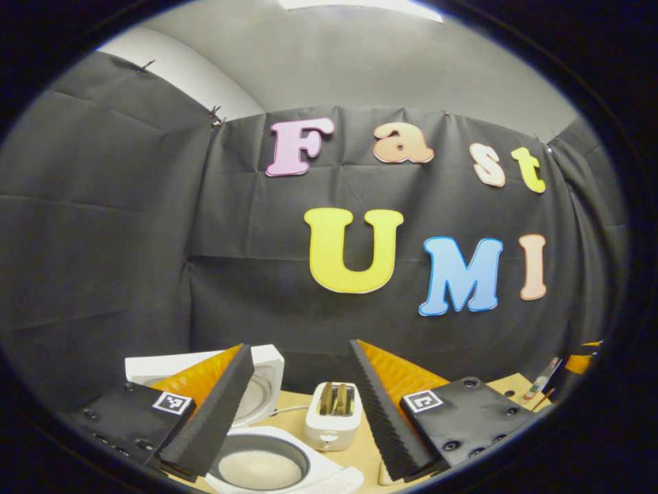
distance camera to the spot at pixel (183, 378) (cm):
7.4
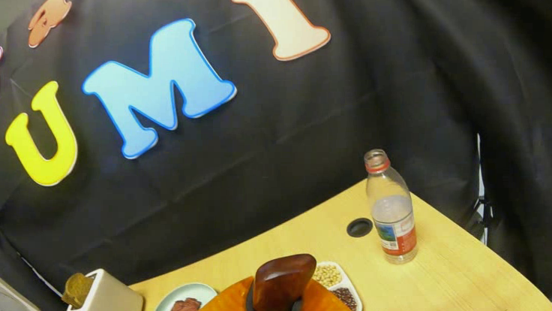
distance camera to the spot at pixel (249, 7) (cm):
51.9
